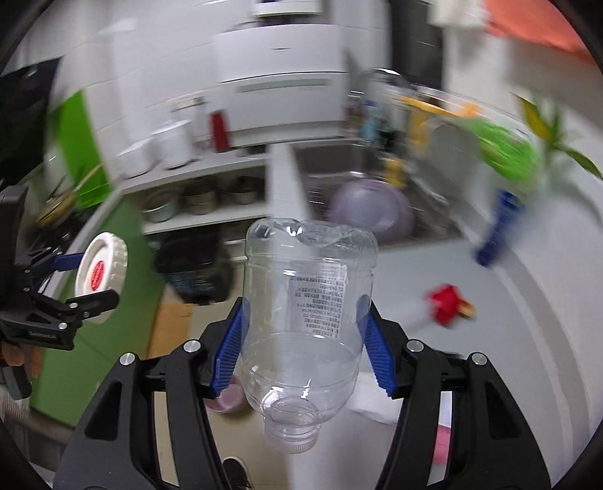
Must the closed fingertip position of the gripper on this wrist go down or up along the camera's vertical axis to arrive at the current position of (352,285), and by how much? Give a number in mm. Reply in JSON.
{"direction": "up", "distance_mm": 19}

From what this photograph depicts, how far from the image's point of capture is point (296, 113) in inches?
36.30

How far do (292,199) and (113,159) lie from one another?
1218 mm

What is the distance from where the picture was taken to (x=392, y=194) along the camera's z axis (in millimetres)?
521

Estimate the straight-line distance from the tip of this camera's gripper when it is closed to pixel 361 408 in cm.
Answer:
23.4

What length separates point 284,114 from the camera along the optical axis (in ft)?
3.02

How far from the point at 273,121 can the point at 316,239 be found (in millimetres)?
1018

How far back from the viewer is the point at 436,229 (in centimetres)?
52.3

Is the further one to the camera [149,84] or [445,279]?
[149,84]

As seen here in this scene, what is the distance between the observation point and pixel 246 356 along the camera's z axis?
96 mm

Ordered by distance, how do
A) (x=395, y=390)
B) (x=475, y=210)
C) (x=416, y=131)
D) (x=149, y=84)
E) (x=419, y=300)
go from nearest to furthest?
(x=395, y=390)
(x=419, y=300)
(x=416, y=131)
(x=475, y=210)
(x=149, y=84)

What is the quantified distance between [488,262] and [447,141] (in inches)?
15.23

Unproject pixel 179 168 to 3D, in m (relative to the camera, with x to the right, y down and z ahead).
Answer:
(-0.666, -0.416, 1.096)

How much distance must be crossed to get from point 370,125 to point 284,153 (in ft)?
1.46

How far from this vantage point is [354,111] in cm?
100.2

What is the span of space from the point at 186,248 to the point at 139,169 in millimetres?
584

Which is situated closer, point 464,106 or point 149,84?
point 464,106

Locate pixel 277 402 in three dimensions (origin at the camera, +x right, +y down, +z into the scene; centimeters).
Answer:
(-1.0, 7.0, 8.5)

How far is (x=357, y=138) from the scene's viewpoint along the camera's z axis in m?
1.06

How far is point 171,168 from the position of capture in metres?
1.09

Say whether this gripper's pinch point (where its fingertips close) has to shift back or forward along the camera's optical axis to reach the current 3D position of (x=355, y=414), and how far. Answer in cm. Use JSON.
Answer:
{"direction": "forward", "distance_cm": 11.7}

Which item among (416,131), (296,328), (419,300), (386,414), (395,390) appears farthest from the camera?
(416,131)

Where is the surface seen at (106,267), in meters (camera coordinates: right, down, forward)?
(-0.176, 0.021, 0.155)

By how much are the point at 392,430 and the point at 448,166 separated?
0.69 metres

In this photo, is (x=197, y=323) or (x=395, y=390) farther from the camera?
(x=197, y=323)

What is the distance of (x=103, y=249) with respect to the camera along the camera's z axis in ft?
0.58

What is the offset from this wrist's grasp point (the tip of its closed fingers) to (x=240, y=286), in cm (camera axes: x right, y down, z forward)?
(-40.1, 24.0, 135.0)
